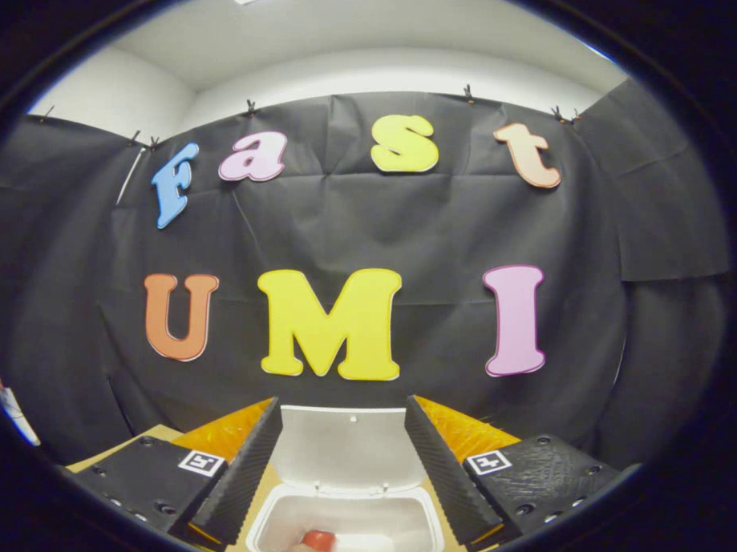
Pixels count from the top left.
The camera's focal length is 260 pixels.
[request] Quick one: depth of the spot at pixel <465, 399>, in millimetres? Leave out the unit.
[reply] 525
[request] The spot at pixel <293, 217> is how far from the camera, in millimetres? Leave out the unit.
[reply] 607
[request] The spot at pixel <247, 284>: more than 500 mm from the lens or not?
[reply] Yes.
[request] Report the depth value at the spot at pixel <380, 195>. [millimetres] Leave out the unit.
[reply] 610
